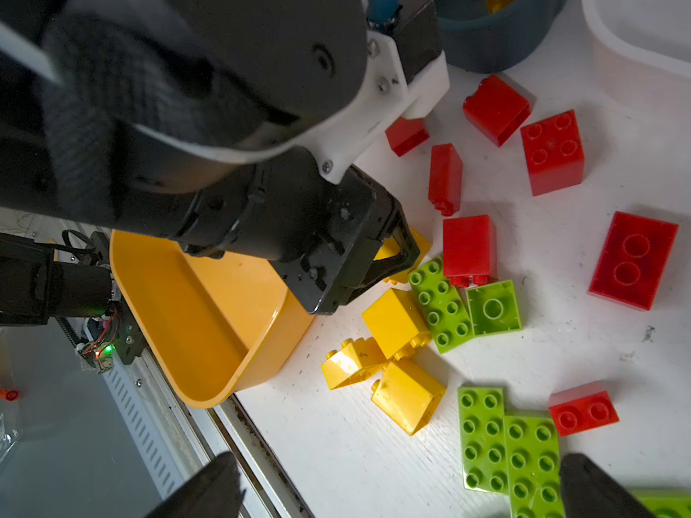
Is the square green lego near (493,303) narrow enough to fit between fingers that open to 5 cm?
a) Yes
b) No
a

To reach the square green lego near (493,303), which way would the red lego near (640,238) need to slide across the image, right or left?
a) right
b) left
b

